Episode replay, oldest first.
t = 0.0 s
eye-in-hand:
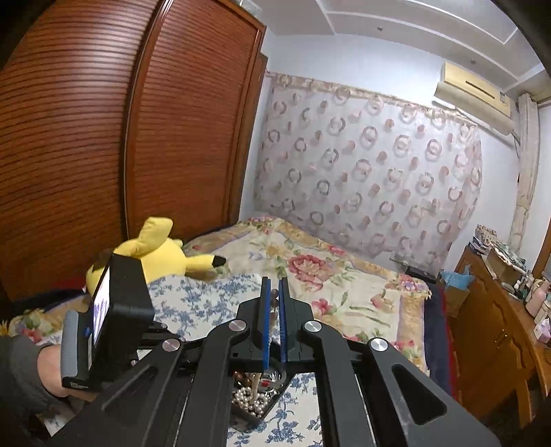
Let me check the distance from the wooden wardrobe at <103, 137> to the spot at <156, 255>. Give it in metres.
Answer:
Approximately 0.516 m.
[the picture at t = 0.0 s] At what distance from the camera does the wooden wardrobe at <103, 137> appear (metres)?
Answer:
Approximately 0.555 m.
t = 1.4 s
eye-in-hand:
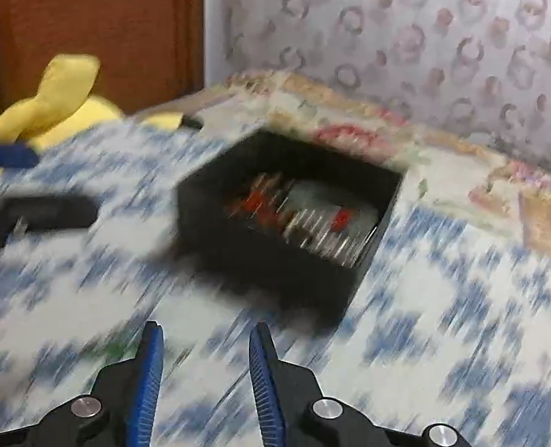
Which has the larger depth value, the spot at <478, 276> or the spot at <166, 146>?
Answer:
The spot at <166, 146>.
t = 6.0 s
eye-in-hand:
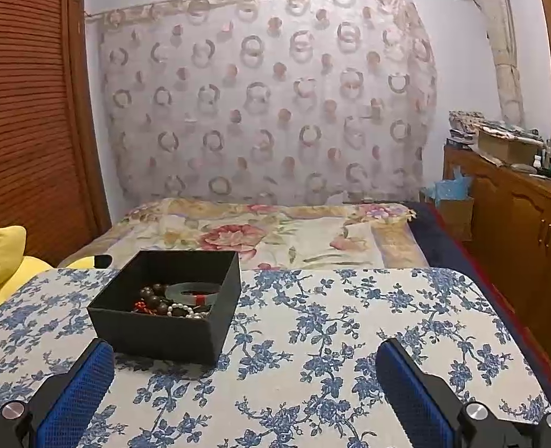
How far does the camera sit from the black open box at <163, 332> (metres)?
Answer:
Approximately 0.262 m.
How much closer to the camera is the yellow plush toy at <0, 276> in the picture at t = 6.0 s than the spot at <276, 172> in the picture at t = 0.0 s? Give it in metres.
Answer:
1.667 m.
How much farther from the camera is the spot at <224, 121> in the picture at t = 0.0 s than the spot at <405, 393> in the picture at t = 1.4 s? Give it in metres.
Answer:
0.873 m.
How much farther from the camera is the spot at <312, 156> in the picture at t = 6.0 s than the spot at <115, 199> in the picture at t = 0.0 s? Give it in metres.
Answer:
1.422 m.
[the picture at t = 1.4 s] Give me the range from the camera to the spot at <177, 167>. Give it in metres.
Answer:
Approximately 0.371 m.
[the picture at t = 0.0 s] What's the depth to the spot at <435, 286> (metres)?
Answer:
Approximately 1.113 m.
